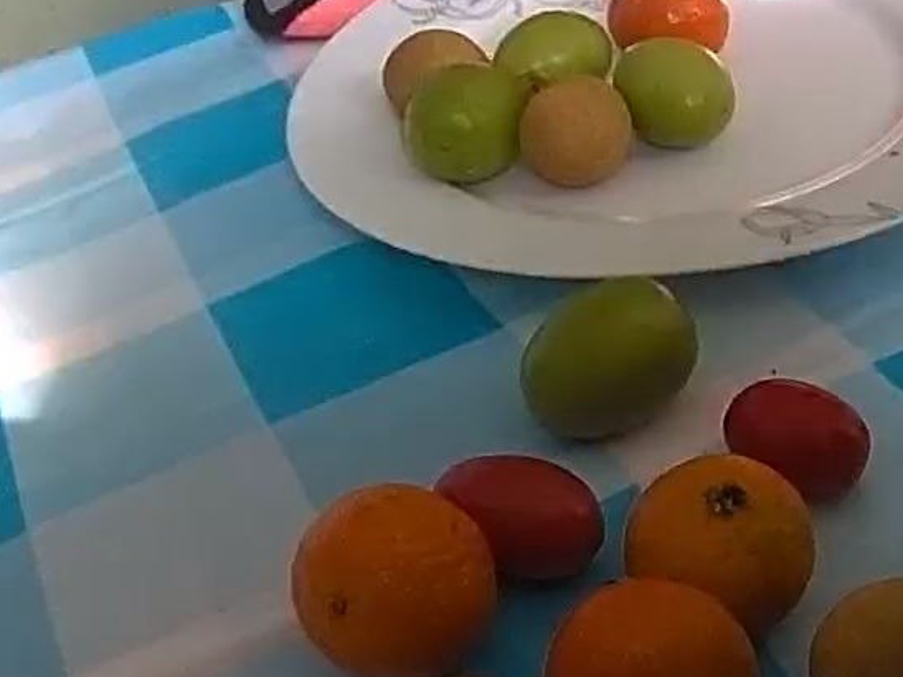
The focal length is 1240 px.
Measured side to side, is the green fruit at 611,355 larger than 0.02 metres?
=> yes
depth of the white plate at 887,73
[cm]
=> The camera is 30.6 centimetres from the white plate at 887,73.
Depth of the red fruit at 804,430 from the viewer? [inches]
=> About 8.3 inches.
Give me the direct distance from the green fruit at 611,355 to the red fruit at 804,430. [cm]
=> Just about 3.9 centimetres.
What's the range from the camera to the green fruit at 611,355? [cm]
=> I'd estimate 22.9 centimetres.
